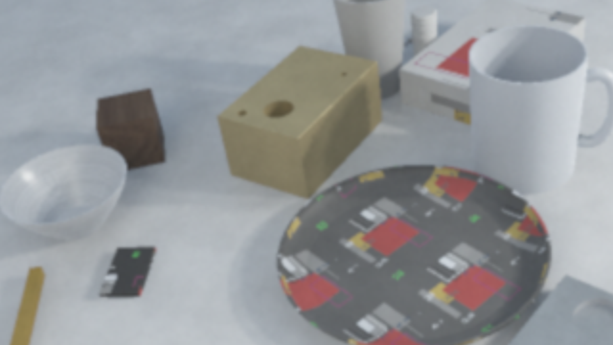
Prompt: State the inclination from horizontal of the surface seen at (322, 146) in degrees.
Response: 90 deg

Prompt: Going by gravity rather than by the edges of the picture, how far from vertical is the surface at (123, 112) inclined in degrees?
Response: 89 deg

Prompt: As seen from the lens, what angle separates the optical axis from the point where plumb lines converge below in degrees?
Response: 53 deg

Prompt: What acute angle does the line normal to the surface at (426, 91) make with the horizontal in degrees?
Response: 0 deg

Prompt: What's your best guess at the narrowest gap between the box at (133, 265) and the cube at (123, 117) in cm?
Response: 11.2 centimetres

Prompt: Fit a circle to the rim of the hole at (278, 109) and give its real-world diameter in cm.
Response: 2.6 centimetres

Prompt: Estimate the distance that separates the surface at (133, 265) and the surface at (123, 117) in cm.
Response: 15.3 centimetres

